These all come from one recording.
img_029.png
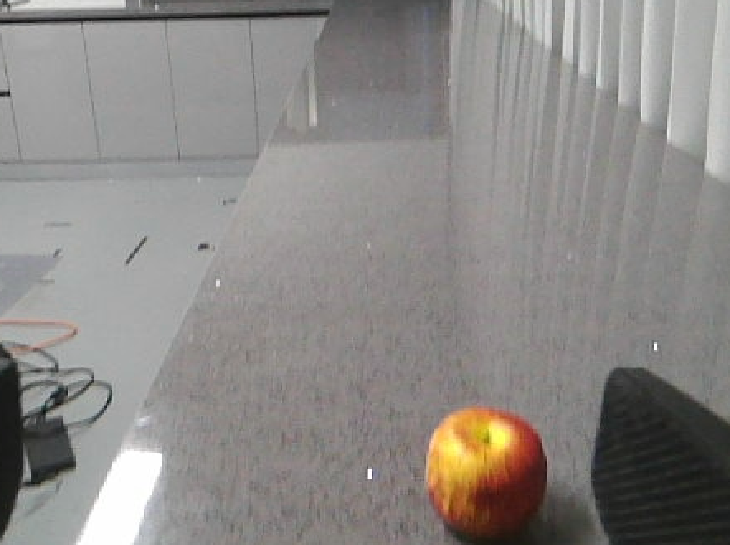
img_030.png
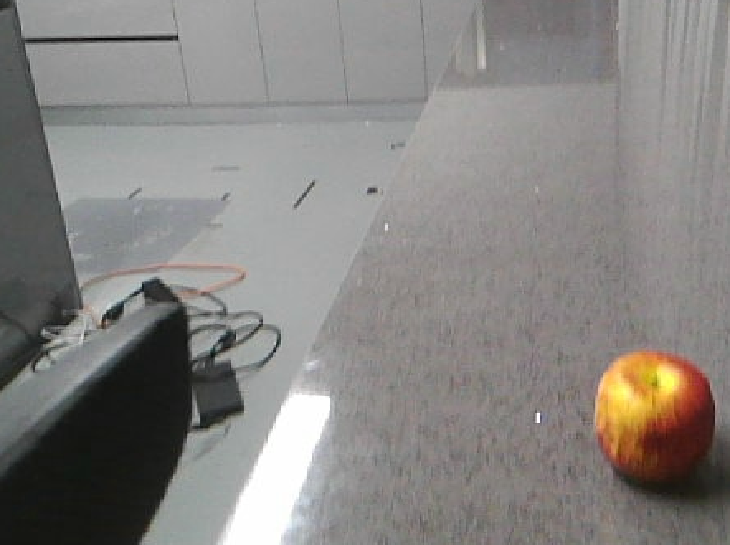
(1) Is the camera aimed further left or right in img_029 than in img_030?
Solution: right
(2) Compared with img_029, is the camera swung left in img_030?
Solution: yes
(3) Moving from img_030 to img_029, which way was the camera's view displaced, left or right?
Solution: right
